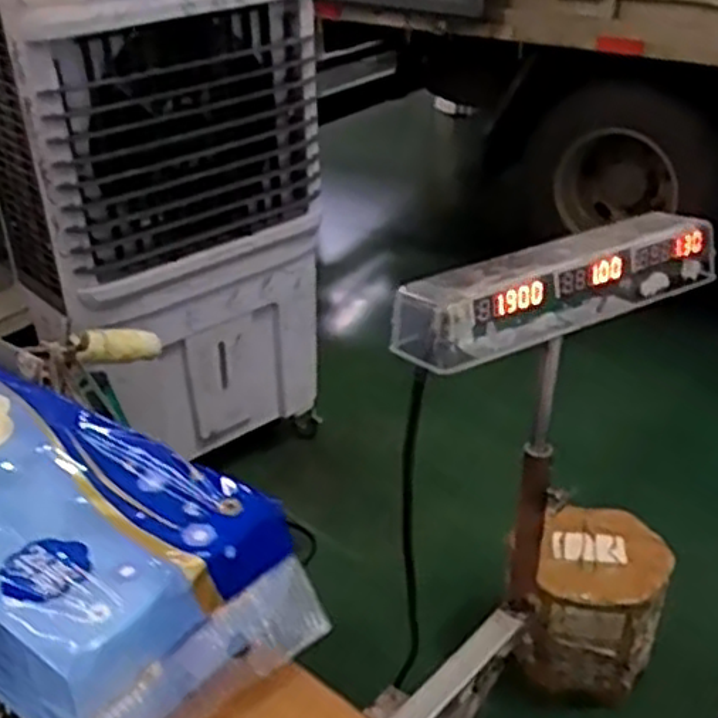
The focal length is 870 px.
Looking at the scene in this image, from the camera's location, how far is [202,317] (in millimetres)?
2037

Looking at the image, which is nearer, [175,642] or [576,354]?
[175,642]

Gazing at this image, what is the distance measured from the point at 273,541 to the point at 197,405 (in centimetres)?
147.7

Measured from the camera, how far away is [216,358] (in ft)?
6.865

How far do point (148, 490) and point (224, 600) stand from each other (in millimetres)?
106

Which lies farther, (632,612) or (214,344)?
(214,344)

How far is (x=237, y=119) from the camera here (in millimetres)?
2007

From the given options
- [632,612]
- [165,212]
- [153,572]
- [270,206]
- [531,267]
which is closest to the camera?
[153,572]

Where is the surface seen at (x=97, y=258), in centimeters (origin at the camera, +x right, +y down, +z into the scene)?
(-53.2, -20.4, 174.8)

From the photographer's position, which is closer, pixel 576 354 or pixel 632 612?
pixel 632 612

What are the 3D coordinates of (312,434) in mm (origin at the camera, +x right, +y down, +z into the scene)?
(-133, 218, 2488)

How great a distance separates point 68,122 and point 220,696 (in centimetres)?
137.1

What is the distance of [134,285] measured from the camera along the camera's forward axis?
1.857 meters

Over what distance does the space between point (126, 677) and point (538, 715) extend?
55.04 inches

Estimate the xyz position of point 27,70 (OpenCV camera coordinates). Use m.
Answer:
(-0.612, -0.533, 1.595)

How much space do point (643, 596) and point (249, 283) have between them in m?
1.130

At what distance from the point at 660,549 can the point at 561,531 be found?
0.186 meters

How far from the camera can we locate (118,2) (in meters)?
1.681

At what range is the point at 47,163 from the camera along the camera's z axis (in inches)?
66.66

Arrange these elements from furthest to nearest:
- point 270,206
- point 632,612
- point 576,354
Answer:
1. point 576,354
2. point 270,206
3. point 632,612

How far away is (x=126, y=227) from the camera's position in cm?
183.0

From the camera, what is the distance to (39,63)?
5.211ft

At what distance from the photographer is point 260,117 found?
2.048 m
